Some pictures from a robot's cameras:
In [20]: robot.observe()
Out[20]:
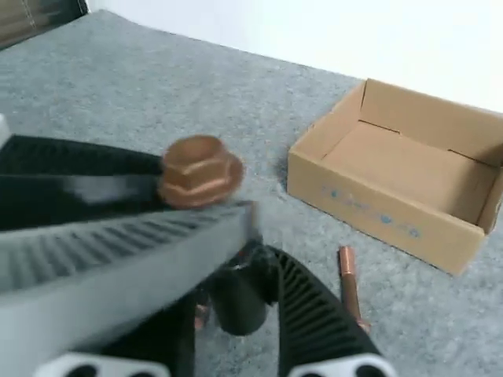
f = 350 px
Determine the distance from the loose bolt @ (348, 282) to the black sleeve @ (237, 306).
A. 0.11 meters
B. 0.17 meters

B

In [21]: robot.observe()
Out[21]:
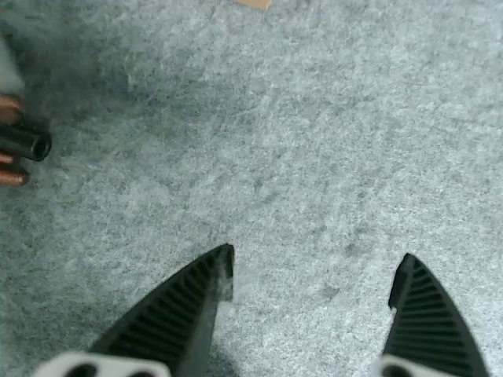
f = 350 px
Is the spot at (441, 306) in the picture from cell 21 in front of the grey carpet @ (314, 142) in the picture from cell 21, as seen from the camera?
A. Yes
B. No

A

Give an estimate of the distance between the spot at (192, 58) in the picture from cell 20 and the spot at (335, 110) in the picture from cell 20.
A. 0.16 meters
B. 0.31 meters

B

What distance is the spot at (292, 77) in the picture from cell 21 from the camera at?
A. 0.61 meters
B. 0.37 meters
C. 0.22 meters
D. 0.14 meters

C

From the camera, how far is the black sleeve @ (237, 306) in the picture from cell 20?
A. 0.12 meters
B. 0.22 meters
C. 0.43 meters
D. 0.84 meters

A

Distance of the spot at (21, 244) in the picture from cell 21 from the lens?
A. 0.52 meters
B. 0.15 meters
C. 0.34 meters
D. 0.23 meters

D

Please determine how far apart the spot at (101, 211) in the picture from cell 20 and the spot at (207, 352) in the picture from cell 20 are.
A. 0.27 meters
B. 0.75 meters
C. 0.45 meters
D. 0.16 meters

D

